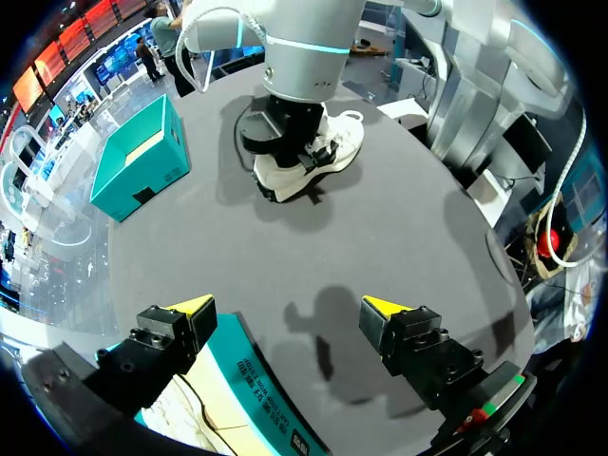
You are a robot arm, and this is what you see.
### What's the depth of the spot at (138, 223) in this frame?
Somewhere near 44.3 centimetres.

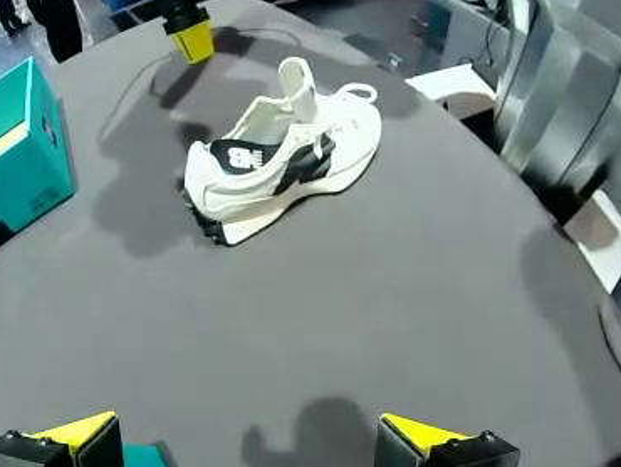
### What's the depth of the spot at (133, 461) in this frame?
Somewhere near 22.7 centimetres.

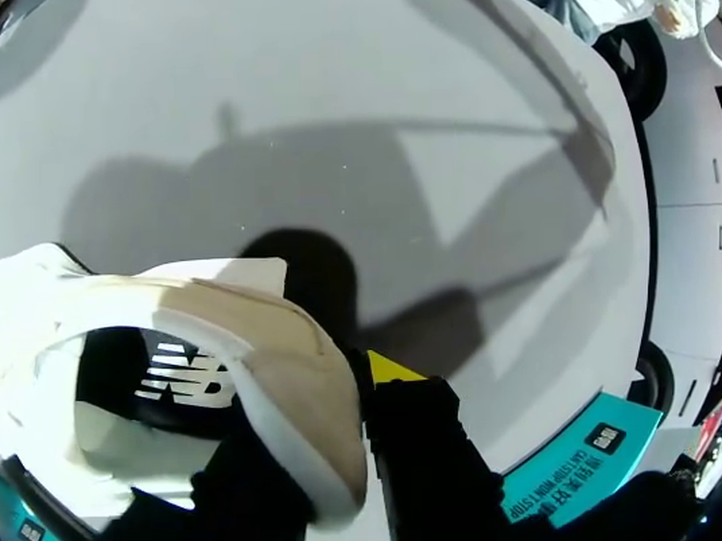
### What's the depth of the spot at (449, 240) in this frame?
Somewhere near 18.4 centimetres.

